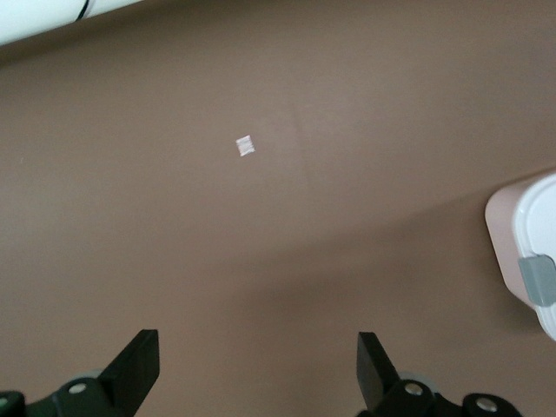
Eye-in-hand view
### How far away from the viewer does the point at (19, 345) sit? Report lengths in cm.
65

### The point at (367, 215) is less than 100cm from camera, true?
Yes.

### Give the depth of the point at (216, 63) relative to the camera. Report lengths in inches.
22

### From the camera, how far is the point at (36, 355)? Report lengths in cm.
65

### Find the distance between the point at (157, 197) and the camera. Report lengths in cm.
60

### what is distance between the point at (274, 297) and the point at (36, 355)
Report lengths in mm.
483

